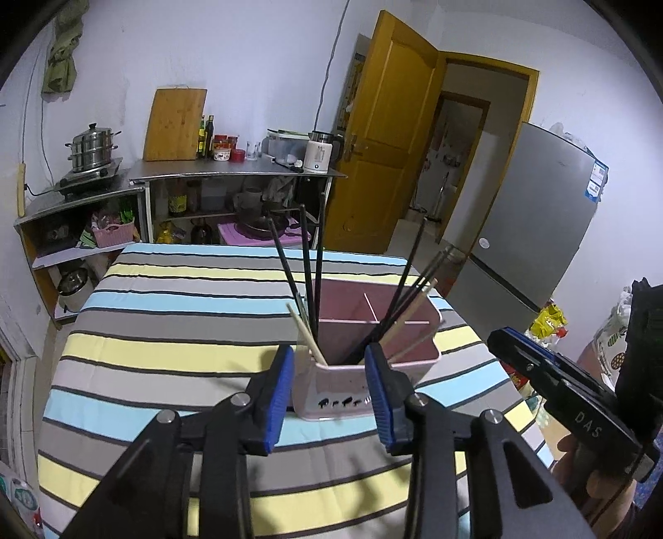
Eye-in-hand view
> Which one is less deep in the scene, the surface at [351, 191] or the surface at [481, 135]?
the surface at [351, 191]
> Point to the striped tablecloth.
[185, 332]
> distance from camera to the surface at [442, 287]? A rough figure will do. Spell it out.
two hundred twelve centimetres
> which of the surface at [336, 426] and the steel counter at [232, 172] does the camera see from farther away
the steel counter at [232, 172]
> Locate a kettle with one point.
[319, 155]
